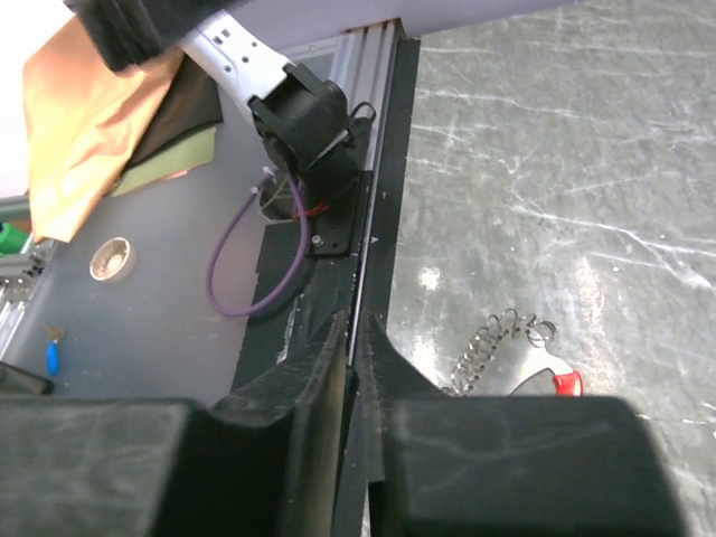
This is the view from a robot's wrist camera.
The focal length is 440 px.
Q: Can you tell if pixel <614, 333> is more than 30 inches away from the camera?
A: nope
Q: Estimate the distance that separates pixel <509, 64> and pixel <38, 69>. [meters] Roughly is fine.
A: I'd say 0.81 meters.
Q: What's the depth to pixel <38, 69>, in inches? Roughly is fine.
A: It's roughly 31 inches from the lens.
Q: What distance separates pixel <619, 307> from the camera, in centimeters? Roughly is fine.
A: 37 centimeters from the camera.
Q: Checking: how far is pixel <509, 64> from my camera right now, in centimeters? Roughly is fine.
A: Somewhere near 54 centimeters.
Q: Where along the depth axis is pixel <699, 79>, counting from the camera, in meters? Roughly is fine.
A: Pixel <699, 79> sits about 0.44 meters away.
